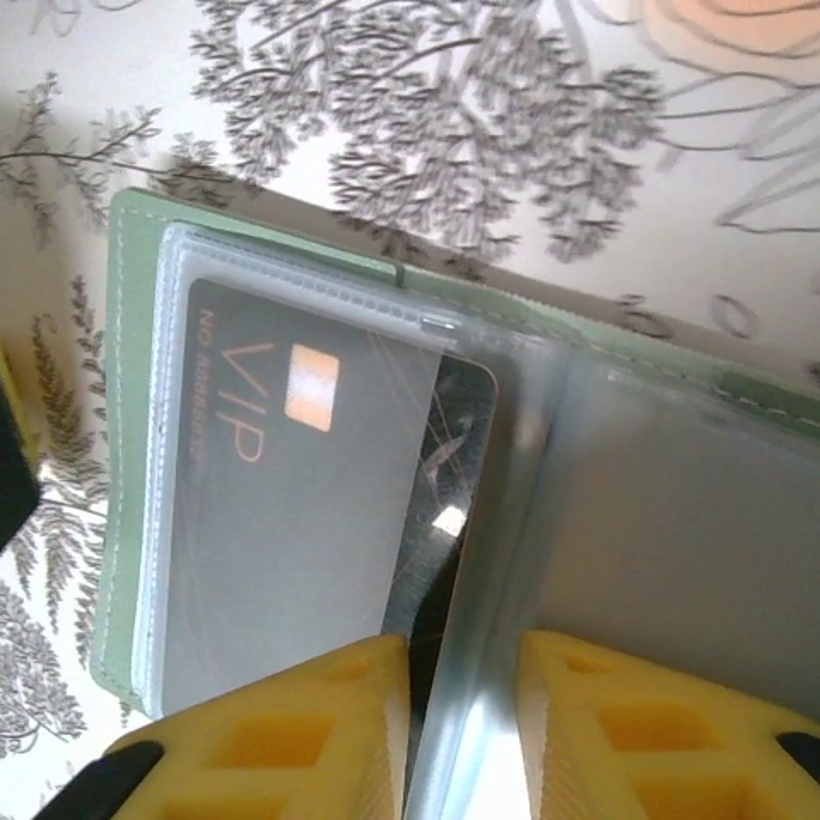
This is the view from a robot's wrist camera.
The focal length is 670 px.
Input: Left or right in the image: which way should the card holder @ 132,342 be moved to line up with the gripper? Return JSON.
Output: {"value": "right"}
Input: is the claw on the right of the credit card @ 284,496? Return JSON.
Output: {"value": true}
Input: If the credit card @ 284,496 were slid to the card holder @ 132,342, which way would it move in the image, down or up? Return JSON.
Output: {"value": "up"}
Input: Say the robot moves its gripper 1cm forward in the direction it's pointing. Would the fingertips end up past where they'd be level with the credit card @ 284,496? Return JSON.
Output: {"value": false}
Input: Hey, if I nudge the gripper 3cm forward, are the fingertips going to end up past the card holder @ 132,342? Return JSON.
Output: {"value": false}
